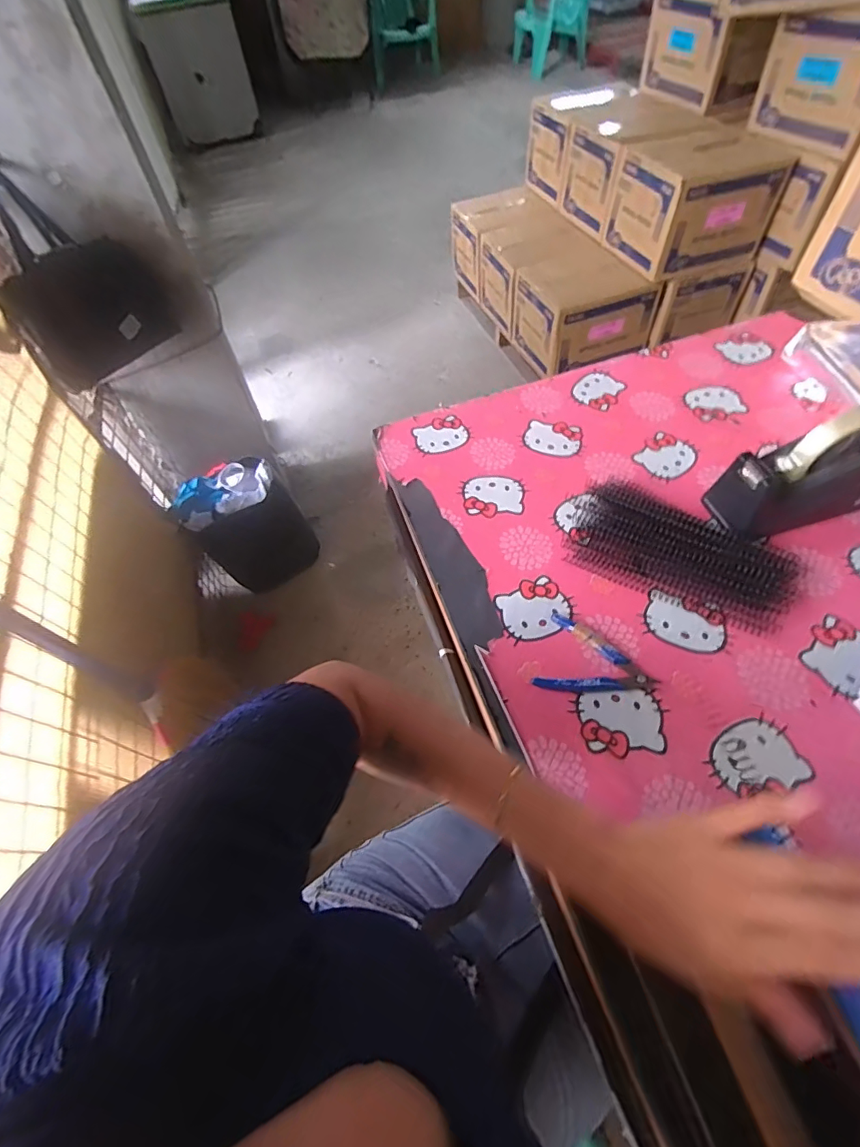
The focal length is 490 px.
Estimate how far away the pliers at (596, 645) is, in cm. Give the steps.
Edge pixels: (552, 613), (651, 691)
Real size across the view: about 13.0 cm
Apparent size = sqrt((651 - 552)^2 + (691 - 613)^2) = 126 px
Distance from the camera = focal length * real size / apparent size = 490 * 13.0 / 126 = 50.6 cm
